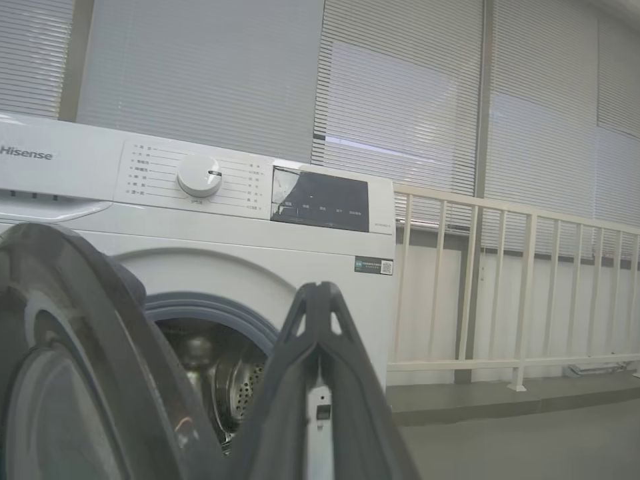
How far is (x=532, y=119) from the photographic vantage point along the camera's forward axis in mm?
1574

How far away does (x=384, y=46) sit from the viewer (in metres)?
1.40

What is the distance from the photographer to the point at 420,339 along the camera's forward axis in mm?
1386

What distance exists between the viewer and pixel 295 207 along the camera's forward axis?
45.2 centimetres

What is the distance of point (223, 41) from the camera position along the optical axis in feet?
4.05

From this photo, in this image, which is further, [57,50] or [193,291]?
[57,50]

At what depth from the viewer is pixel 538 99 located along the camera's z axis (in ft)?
5.19

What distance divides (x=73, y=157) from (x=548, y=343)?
185.7cm

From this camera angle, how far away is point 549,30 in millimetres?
1589

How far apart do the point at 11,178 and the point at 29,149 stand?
37 millimetres

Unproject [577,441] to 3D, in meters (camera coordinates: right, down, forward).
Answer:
(0.982, 0.768, 1.202)

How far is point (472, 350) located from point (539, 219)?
669mm

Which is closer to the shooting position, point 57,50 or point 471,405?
point 57,50

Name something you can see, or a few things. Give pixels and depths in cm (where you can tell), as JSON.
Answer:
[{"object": "door", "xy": [55, 353]}, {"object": "white railing", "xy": [535, 293], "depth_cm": 148.2}]

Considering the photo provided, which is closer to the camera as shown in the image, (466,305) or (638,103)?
(466,305)

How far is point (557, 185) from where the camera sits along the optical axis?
5.282 ft

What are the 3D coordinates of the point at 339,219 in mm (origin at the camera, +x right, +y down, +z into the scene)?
(28, -28, 470)

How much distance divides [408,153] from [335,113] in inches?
14.36
